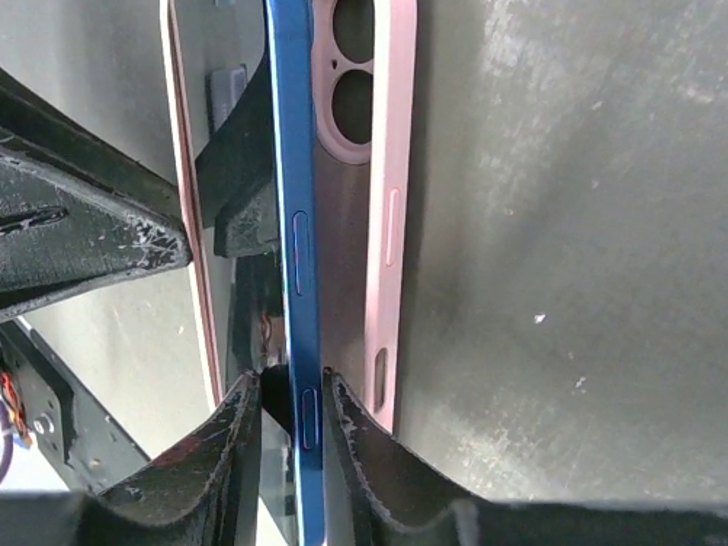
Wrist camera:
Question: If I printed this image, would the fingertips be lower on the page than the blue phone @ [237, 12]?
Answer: Yes.

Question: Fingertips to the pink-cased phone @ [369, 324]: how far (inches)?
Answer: 1.1 inches.

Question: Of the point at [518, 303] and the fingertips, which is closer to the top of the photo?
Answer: The point at [518, 303].

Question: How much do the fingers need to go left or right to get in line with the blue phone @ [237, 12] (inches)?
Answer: Left by 0.5 inches.

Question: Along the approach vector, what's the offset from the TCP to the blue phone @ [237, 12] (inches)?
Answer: 1.8 inches.

